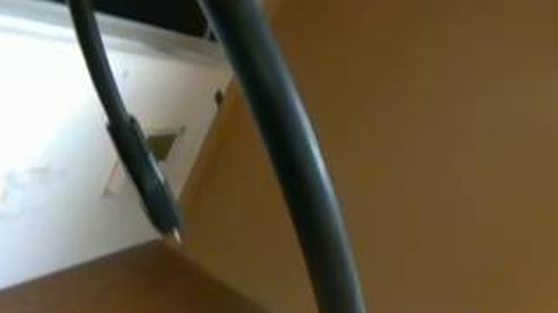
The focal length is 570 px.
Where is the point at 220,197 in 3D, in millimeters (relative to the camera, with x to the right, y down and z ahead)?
(-106, 80, 1124)

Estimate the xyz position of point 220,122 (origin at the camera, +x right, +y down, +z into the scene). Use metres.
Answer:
(-0.104, -0.064, 1.111)

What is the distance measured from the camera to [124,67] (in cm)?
81.0

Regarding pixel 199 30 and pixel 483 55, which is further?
pixel 199 30

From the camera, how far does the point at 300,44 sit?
103.3cm

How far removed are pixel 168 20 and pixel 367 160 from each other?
1.298 ft

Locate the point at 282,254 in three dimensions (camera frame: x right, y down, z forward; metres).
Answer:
(0.010, 0.184, 1.080)

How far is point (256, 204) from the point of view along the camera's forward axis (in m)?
1.095

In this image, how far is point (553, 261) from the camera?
0.884 metres

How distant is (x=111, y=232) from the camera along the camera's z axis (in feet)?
3.311

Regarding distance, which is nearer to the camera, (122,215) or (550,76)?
(550,76)

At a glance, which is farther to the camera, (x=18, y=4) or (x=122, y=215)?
(x=122, y=215)

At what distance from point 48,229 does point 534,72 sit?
763 millimetres

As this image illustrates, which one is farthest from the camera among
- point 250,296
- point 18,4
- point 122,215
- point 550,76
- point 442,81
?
point 250,296

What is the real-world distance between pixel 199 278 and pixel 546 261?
62.5 centimetres

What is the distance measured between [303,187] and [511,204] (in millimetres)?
915

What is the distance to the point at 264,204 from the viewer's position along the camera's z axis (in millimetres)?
1087

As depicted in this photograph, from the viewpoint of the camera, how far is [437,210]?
955 mm

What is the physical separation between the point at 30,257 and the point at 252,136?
0.417 m

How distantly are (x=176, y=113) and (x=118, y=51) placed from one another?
0.676 ft

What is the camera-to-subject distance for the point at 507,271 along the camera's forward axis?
915 mm

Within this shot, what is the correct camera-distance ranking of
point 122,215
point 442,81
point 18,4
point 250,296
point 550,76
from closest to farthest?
point 18,4
point 550,76
point 442,81
point 122,215
point 250,296

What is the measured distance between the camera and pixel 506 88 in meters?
0.887
